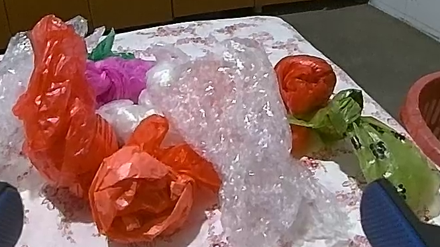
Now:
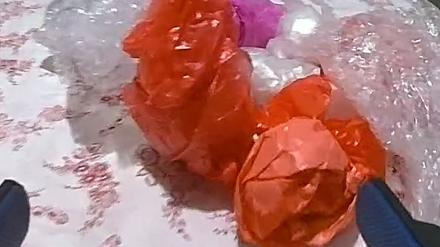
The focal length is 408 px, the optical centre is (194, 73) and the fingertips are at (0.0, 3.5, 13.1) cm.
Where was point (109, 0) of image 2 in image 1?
[0, 82]
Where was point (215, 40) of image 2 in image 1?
[66, 101]
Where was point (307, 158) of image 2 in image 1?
[125, 172]
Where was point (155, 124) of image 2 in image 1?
[42, 165]
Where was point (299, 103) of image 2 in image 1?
[138, 136]
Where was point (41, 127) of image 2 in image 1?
out of view
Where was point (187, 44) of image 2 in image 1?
[46, 106]
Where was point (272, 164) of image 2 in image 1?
[104, 179]
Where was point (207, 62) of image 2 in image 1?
[61, 117]
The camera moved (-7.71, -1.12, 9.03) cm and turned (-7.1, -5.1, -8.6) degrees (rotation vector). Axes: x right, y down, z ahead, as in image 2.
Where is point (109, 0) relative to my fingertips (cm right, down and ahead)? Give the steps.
In image 1: (0, 82)
Lens distortion: too large to triangulate
Depth by eye ~ 22.7 cm
Right of the camera ~ -4.9 cm
Down from the camera ~ -4.2 cm
Offset = (right, down, depth) - fingertips = (-4.9, -4.2, 22.7) - (0.0, 3.5, 13.1) = (-4.9, -7.7, 9.6) cm
Would the fingertips close on that exact spot? no
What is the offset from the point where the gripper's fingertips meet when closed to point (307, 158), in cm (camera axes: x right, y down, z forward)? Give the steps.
In image 1: (125, 172)
Lens distortion: small
With the camera's turn undone = (125, 172) rotated by (7.1, 5.1, 8.6) degrees = (153, 111)
Parallax in x = 153 - 307 = -154 px
Pixels from centre = 153 - 194 = -41 px
Depth = (focal length * move right - pixels from centre * move ahead) / parallax = (408 * (-7.71) - (-41) * 9.03) / (-154) = (-3145.68 - (-370.23)) / (-154) = -2775.45 / (-154) = 18.0 cm
Right of the camera ~ 5.2 cm
Down from the camera ~ 3.9 cm
Offset = (right, down, depth) - fingertips = (5.2, 3.9, 18.0) - (0.0, 3.5, 13.1) = (5.2, 0.4, 4.9) cm
Would the fingertips close on that exact spot? no
